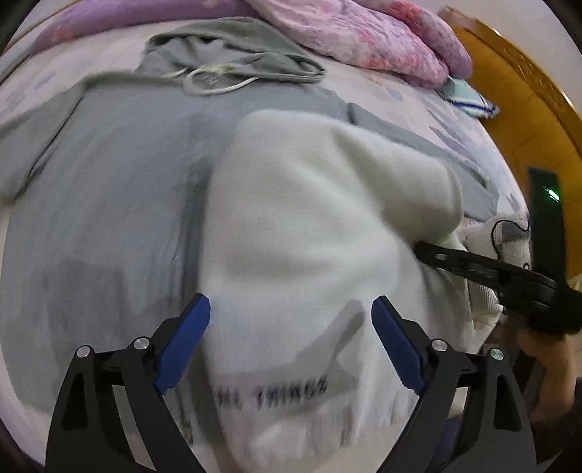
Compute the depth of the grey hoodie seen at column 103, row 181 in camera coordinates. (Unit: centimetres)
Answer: 15.3 centimetres
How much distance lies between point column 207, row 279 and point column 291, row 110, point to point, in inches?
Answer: 9.4 inches
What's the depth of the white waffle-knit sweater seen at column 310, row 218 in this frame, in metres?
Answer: 0.123 metres
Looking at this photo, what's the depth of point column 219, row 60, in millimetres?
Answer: 260 millimetres
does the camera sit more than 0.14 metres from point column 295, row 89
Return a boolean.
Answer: true
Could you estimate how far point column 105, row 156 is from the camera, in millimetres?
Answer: 161 millimetres
